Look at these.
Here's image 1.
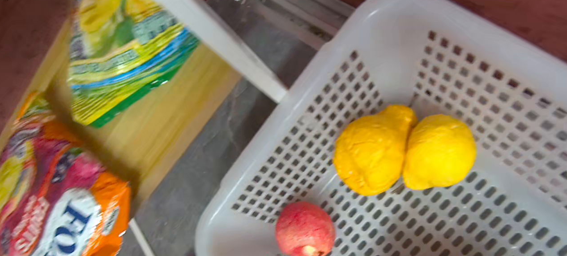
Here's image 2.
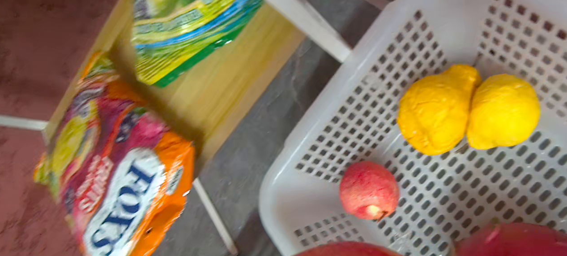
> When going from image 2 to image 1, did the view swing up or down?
up
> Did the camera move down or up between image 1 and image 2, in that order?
down
